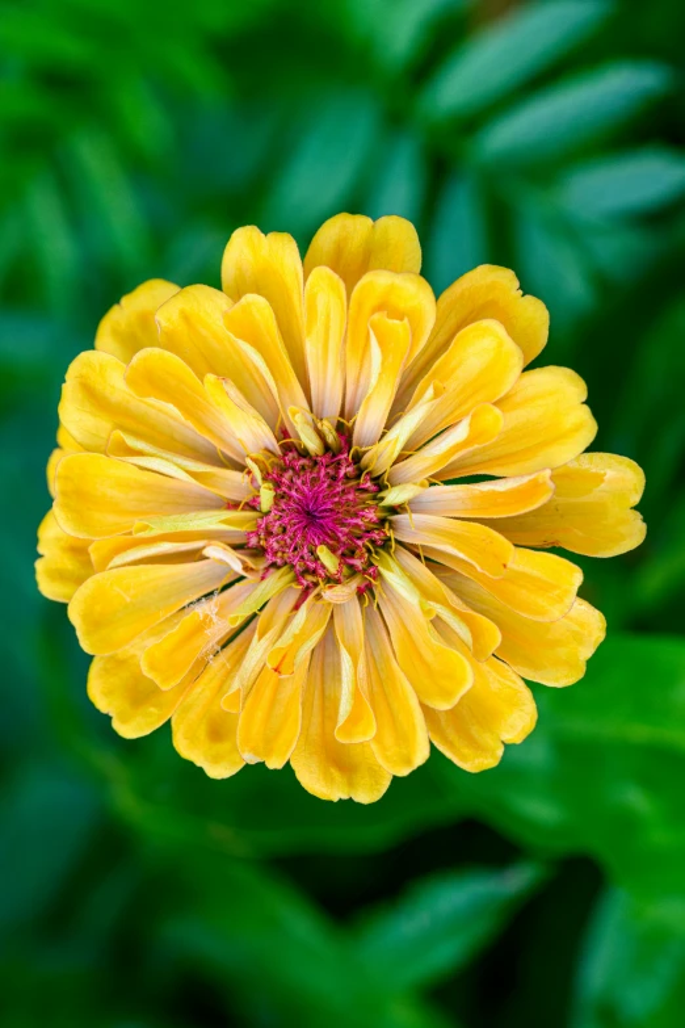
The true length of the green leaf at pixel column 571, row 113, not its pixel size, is 1.2 in.
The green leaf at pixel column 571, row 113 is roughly 0.4 in across.
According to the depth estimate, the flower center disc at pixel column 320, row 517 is 7.7 in from the camera.
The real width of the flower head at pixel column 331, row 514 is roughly 2.7 in.
